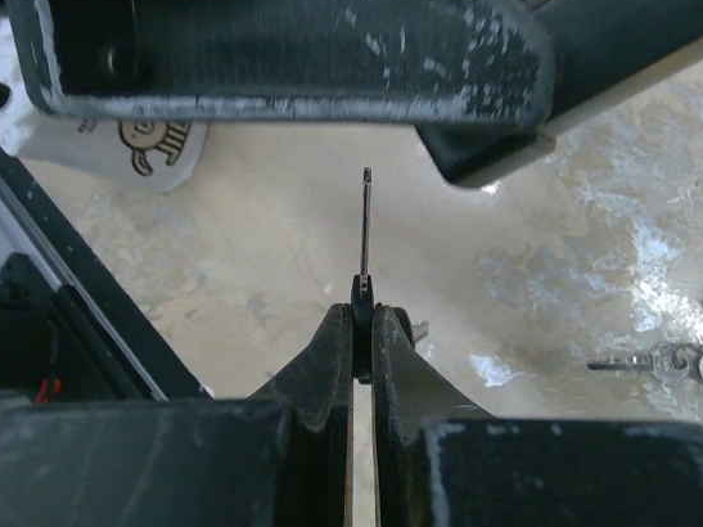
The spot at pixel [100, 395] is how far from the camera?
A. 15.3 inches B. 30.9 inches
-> A.
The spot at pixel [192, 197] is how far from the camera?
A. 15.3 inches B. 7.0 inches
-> A.
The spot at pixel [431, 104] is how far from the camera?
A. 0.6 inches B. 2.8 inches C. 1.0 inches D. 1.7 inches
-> B.
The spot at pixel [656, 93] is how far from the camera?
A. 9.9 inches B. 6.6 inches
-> A.
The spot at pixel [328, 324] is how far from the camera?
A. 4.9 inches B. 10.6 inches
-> A.
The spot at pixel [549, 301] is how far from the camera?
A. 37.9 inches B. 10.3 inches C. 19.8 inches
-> B.
